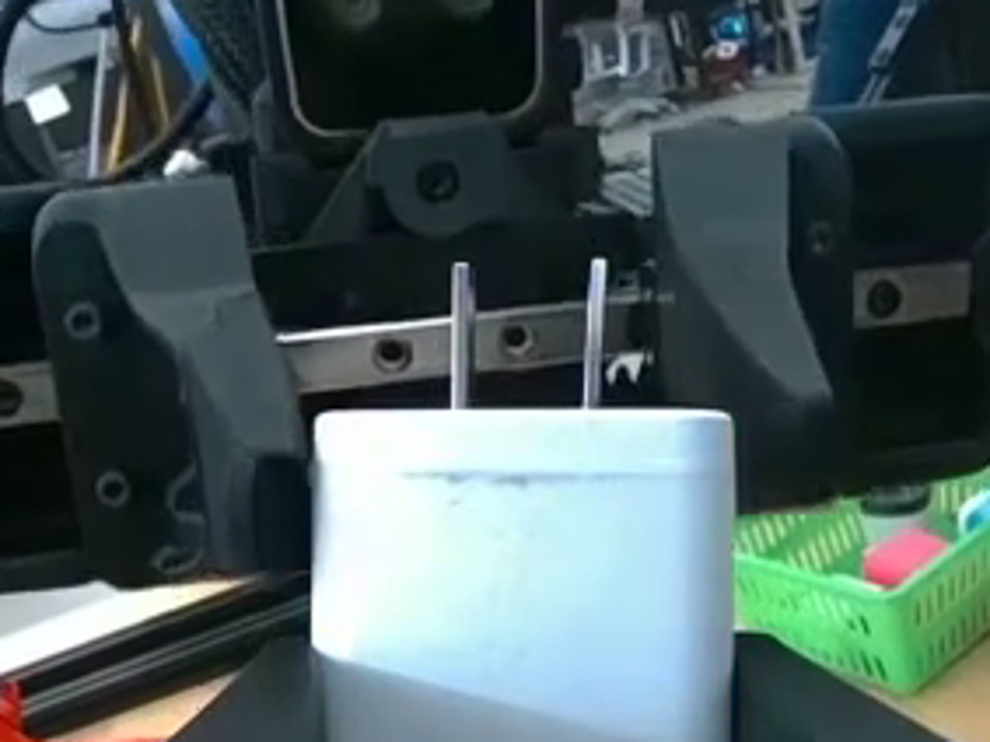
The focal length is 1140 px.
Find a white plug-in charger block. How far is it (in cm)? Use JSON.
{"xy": [519, 526], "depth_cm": 9.6}
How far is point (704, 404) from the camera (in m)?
0.13
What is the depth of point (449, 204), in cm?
18.7
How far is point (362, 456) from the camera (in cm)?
9.9
